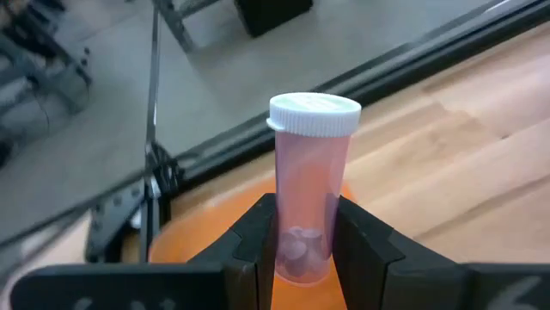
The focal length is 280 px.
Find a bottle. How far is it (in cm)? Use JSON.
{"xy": [307, 186], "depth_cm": 8.1}
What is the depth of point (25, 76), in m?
2.228
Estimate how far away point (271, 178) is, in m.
0.259
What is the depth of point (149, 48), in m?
2.948
